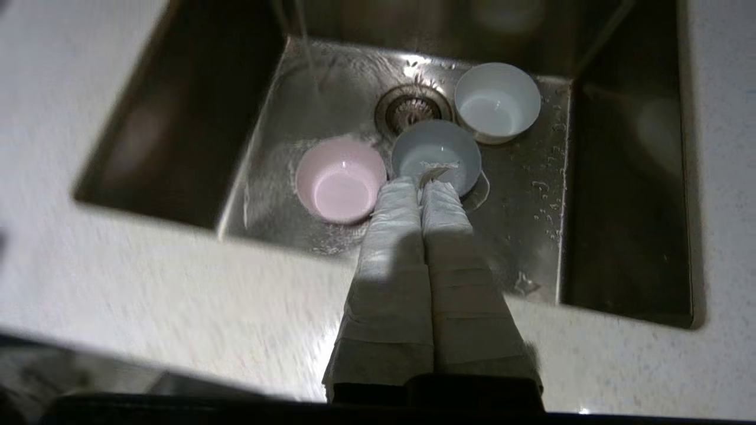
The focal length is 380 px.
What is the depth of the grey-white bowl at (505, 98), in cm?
52.3
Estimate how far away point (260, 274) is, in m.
0.290
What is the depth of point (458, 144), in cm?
52.7
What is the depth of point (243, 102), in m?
0.544
